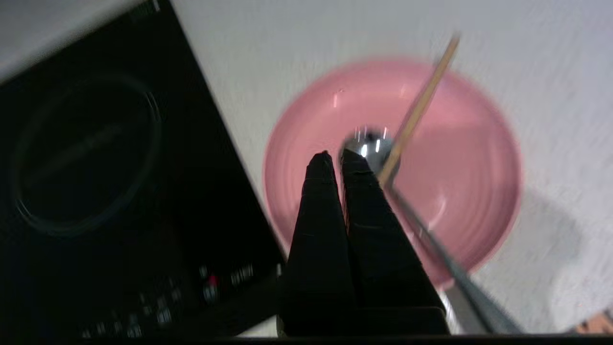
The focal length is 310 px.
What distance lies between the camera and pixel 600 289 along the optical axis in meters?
0.198

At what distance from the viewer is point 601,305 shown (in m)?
0.195

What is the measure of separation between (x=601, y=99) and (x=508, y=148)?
0.279ft

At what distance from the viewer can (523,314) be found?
204mm

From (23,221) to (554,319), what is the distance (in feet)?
1.604

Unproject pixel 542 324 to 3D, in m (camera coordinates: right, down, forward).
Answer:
(0.156, 0.098, 0.200)

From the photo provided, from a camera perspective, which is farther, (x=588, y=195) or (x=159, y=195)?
(x=159, y=195)

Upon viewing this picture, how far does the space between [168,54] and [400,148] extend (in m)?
0.299

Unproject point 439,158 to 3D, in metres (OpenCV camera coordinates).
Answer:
(0.112, -0.013, 0.256)

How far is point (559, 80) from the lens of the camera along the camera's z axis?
24.7 centimetres

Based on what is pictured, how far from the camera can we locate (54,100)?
0.390 m

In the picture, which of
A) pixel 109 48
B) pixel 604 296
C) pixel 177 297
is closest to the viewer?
pixel 604 296

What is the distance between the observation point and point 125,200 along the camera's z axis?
31.3 cm

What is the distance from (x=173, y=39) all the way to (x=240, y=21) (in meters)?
0.089

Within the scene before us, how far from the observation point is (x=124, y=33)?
0.409m

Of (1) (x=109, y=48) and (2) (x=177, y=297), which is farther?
(1) (x=109, y=48)

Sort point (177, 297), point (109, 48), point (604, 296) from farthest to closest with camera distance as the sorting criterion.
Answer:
point (109, 48), point (177, 297), point (604, 296)

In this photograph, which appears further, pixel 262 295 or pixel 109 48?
pixel 109 48

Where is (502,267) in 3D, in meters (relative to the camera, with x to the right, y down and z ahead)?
(0.140, 0.066, 0.217)

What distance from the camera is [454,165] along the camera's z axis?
25.1 cm

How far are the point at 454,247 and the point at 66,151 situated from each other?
41.3cm

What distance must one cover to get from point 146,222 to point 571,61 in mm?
398

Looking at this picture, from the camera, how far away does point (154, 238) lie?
0.290m
